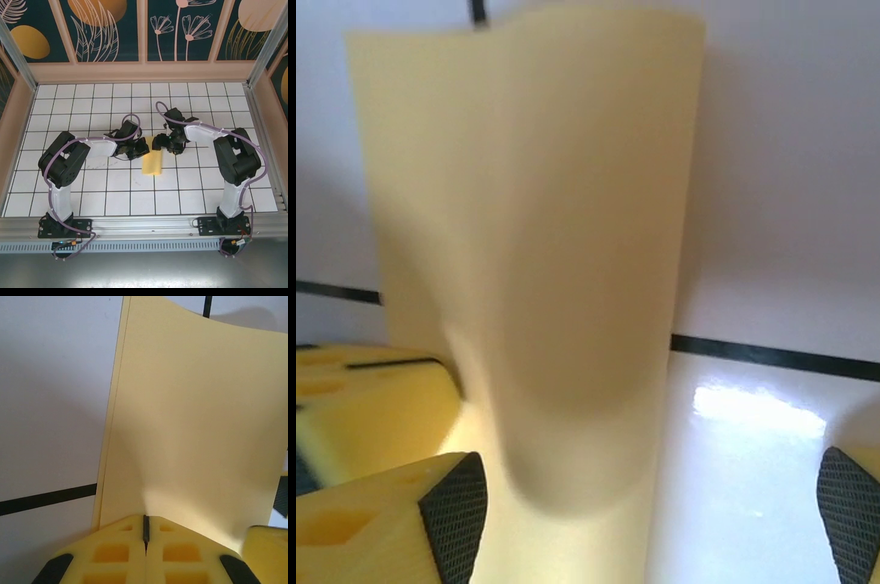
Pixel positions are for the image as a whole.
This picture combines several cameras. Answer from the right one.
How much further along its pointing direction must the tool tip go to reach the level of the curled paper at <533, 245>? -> 1.2 in or so.
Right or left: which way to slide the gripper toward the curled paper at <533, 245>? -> I'm going with left.
